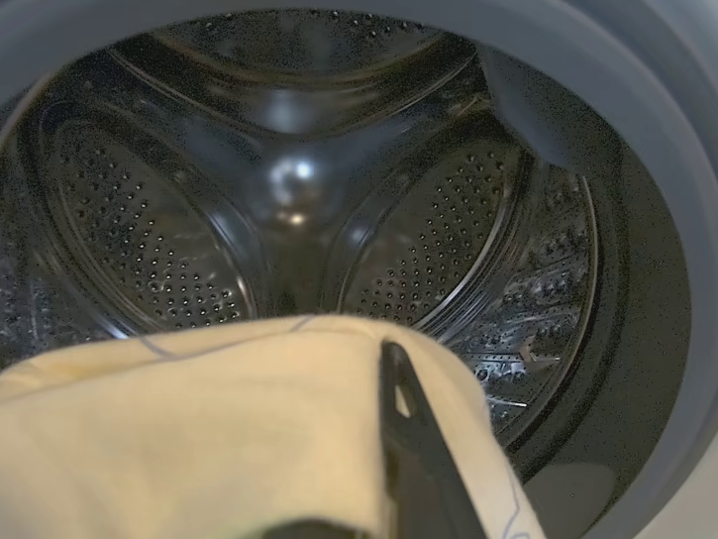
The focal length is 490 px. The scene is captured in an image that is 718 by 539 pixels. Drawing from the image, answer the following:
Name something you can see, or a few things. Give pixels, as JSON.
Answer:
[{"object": "drum", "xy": [279, 190]}, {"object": "grey gasket", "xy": [699, 267]}]

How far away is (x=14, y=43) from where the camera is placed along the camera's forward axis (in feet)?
0.38

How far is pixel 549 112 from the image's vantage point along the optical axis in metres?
0.15

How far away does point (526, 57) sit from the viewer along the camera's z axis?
12.8cm

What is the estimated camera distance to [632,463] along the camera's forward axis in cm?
21.8

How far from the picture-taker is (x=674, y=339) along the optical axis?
193mm

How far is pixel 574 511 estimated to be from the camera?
24.5cm

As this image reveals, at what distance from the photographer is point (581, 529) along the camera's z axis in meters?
0.24
